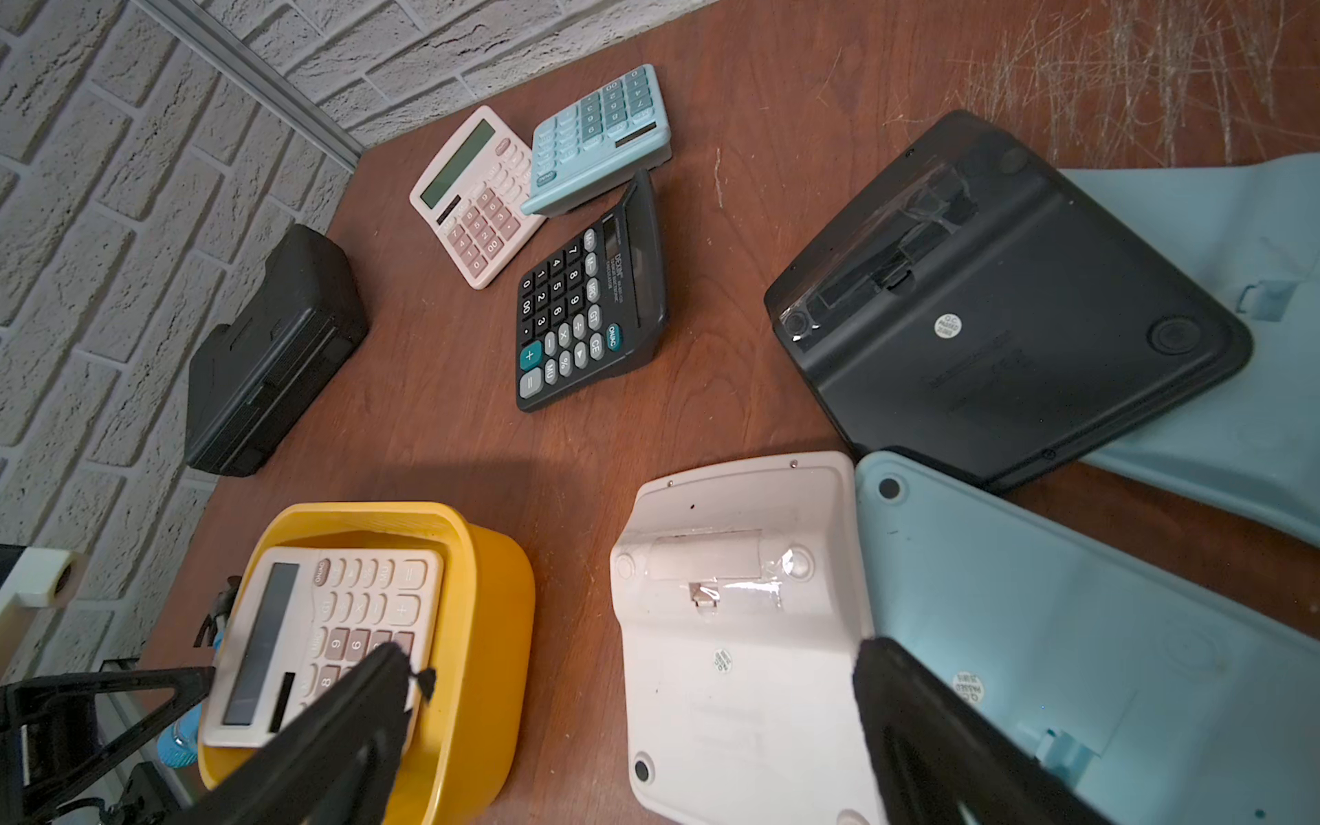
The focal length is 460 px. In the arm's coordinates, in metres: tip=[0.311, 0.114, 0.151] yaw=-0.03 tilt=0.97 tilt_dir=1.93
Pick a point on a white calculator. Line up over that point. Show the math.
White calculator: at (735, 641)
Where the gripper would land: (770, 646)
Offset right in the image ~ -0.015 m
Offset up in the image ~ 0.002 m
Image right, in the arm's axes = (cos(yaw), sin(yaw)) = (cos(-0.03), sin(-0.03)) = (1.000, -0.030)
Image up, in the arm's axes = (-sin(yaw), cos(yaw)) = (0.030, 1.000)
Move = offset right * image right + offset up * image up = -0.015 * (1.000, -0.030) + 0.002 * (0.030, 1.000) = (-0.015, 0.002) m
New position = tip + move = (0.311, 0.114) + (-0.015, 0.002) = (0.296, 0.116) m
Distance to move = sqrt((-0.015)**2 + 0.002**2) = 0.015 m
Already lined up (within 0.02 m)? 0.015 < 0.02, so yes
